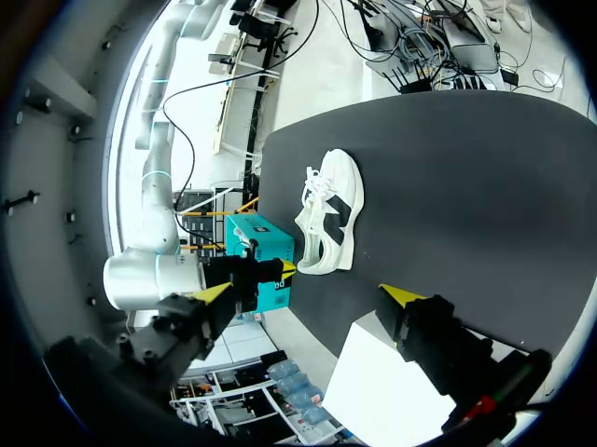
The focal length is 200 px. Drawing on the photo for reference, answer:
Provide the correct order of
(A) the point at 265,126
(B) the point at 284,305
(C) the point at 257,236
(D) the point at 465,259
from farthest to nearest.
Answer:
(A) the point at 265,126
(B) the point at 284,305
(C) the point at 257,236
(D) the point at 465,259

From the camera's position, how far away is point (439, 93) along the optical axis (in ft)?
0.78

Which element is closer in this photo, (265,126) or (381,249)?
(381,249)

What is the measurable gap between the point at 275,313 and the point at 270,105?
323.3 centimetres

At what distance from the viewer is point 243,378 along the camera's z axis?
81.19 inches

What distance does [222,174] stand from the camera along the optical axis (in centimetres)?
311.3

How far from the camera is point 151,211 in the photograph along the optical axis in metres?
0.29

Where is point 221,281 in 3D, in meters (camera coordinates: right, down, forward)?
(-0.138, 0.107, 0.302)

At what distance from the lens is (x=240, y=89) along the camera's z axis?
9.522ft

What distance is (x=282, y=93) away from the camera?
245.2 centimetres

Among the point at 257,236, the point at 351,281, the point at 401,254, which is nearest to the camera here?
the point at 401,254

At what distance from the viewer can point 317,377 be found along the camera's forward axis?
72.11 inches

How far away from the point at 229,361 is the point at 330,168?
3.13 meters

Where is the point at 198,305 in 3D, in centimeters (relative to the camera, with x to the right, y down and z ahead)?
(-4.5, 3.7, 6.9)

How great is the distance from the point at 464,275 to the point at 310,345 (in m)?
2.22

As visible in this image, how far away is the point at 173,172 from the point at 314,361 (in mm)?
3401

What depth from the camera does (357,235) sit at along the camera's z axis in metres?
0.44

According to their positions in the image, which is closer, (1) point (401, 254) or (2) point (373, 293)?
(1) point (401, 254)

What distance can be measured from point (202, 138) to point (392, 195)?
10.826 feet

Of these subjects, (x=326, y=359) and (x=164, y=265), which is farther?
(x=326, y=359)

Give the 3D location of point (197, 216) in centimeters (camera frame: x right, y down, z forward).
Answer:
(-159.1, -3.6, 265.7)

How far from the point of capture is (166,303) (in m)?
0.06

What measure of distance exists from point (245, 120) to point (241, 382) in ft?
14.14
